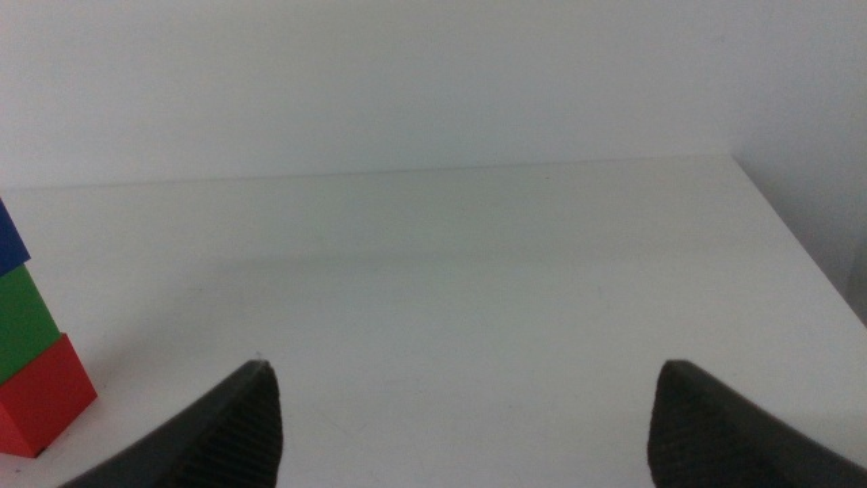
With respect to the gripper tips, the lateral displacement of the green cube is 23.2 cm to the left.
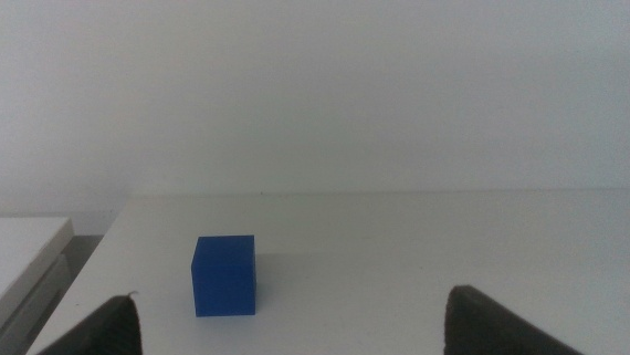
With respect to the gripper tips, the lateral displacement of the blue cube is 4.6 cm to the left.
